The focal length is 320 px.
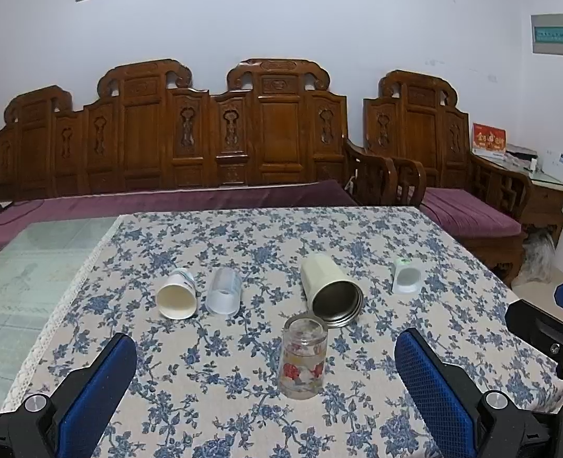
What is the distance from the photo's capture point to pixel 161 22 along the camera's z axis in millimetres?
1348

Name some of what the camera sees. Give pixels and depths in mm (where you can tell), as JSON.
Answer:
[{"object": "flowery tablecloth", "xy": [214, 411], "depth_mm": 362}, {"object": "glass cup", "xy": [302, 364]}]

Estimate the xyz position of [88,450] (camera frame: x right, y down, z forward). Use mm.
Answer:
(-55, 63, 63)

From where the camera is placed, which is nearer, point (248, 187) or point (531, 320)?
point (531, 320)

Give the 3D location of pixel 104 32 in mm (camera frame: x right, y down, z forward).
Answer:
(-936, -1080, 1310)

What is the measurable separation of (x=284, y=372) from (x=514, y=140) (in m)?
2.257

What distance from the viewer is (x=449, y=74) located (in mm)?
1589

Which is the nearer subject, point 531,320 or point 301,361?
point 531,320

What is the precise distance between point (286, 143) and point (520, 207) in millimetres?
1243

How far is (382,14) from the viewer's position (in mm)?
1447

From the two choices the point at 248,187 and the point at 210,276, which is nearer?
the point at 210,276

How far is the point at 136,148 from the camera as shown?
150.3 cm

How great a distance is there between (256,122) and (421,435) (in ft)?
4.943

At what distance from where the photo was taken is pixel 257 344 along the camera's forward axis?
480 mm

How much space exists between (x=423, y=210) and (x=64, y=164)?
1821 millimetres

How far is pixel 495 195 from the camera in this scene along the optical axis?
4.772 ft

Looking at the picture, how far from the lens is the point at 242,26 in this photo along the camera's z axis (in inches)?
55.87

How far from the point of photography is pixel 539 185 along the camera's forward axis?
1.276 m
